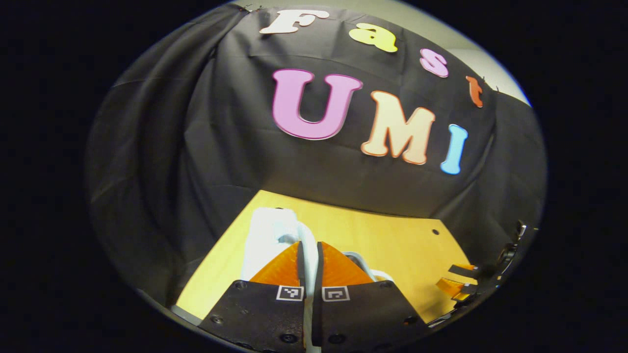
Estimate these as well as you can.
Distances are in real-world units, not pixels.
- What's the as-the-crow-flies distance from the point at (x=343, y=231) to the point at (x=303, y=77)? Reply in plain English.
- The straight-line distance between the point at (x=343, y=231) and the point at (x=303, y=77) is 69.4 cm.
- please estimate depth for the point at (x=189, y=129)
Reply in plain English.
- The depth at the point at (x=189, y=129) is 54.1 cm.
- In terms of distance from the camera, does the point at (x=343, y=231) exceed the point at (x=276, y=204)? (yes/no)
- No
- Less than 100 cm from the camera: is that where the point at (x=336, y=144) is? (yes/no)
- Yes
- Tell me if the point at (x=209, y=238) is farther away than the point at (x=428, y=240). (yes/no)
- Yes
